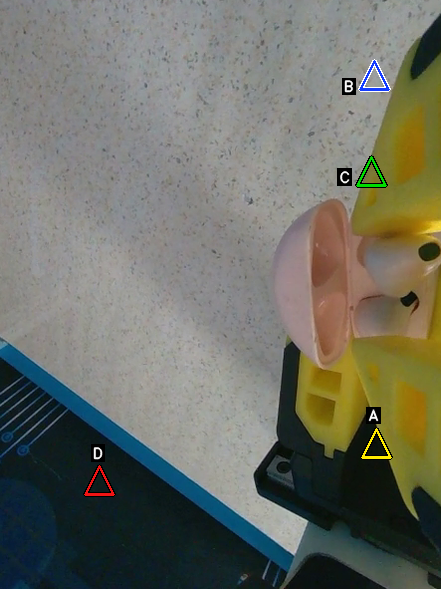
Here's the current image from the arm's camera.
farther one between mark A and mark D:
mark D
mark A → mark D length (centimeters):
61.6
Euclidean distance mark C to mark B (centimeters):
20.2
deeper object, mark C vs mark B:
mark B
